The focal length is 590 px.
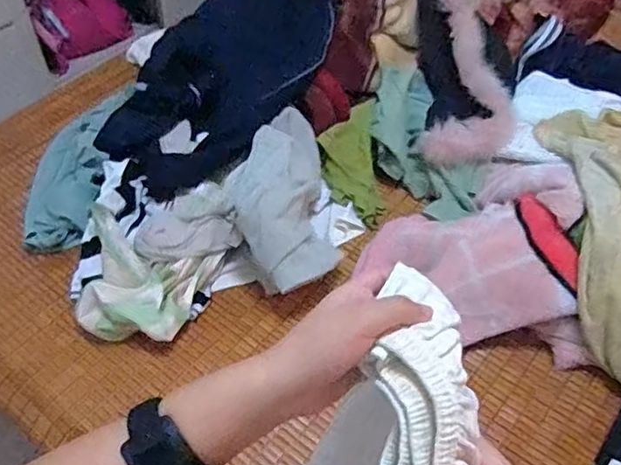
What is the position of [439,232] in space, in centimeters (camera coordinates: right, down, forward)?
(23.4, 0.5, 110.1)

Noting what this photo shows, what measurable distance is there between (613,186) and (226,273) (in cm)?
70.5

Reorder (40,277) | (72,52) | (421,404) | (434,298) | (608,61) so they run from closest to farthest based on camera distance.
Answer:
(421,404) < (434,298) < (40,277) < (608,61) < (72,52)

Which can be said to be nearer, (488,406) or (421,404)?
(421,404)

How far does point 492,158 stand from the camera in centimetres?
125.7

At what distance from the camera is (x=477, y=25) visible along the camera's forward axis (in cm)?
141.3

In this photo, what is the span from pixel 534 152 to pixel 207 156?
0.66m

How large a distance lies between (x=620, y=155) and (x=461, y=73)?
37.0cm

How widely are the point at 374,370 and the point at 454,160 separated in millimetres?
968

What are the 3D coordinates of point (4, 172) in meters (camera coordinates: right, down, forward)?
(-0.689, -0.133, 1.297)

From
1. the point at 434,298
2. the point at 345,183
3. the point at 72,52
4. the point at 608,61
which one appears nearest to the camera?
the point at 434,298

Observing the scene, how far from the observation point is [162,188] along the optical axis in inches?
47.14

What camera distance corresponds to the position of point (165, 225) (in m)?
1.11

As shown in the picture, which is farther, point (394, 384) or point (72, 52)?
point (72, 52)

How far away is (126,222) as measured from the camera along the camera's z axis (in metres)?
1.14

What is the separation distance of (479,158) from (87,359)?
34.09 inches

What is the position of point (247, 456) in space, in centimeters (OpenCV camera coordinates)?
(-9.8, 35.1, 88.3)

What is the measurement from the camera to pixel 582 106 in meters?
1.37

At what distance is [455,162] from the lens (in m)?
1.27

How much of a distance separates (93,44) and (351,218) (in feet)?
5.72

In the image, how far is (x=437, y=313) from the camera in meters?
0.38

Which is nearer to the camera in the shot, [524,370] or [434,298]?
[434,298]

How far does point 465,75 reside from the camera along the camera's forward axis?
134.1 cm
